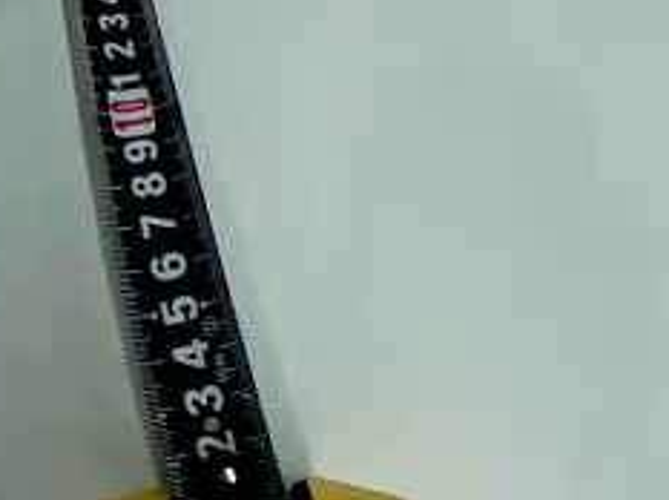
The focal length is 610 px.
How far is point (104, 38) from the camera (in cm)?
14.7
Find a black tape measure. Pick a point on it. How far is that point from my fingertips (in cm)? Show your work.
Where the fingertips would meet: at (264, 479), depth ~ 12.5 cm
Black tape measure: at (182, 326), depth ~ 12.4 cm
Forward = object depth - fingertip depth = 12.4 - 12.5 = -0.1 cm
Right of the fingertips ~ -1.7 cm
Down from the fingertips ~ -3.6 cm
Straight-line distance = sqrt(forward**2 + right**2 + down**2) = sqrt((-0.1)**2 + (-1.7)**2 + (-3.6)**2) = 4.0 cm
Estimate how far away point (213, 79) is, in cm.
16.2
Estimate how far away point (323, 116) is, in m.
0.158
